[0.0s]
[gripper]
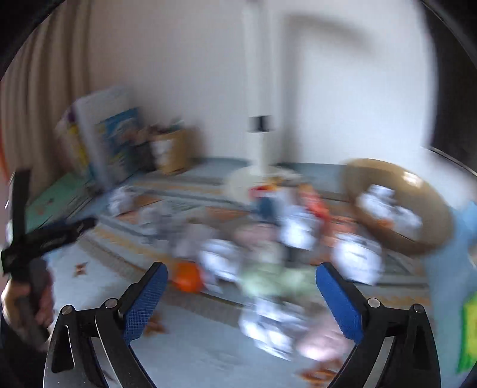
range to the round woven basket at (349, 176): 31.7 cm
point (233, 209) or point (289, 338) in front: point (289, 338)
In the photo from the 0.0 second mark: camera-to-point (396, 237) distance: 16.5 cm
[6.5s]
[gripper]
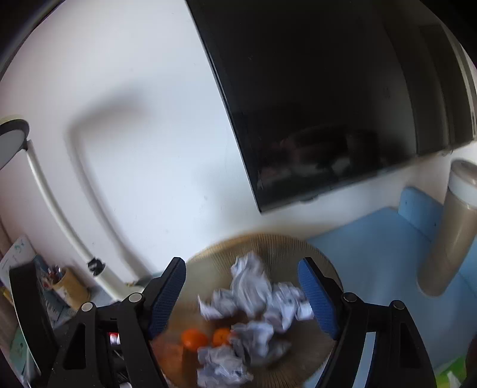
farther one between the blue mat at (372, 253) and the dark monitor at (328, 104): the blue mat
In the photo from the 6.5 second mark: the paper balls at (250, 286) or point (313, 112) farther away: the paper balls at (250, 286)
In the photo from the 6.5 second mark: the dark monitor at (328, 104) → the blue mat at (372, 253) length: 27.0 cm
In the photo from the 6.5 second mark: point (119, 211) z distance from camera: 30.1 cm
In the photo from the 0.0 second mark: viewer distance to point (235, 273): 19.3 cm
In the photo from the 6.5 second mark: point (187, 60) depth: 19.4 cm
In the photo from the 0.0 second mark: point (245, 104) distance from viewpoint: 38.2 cm
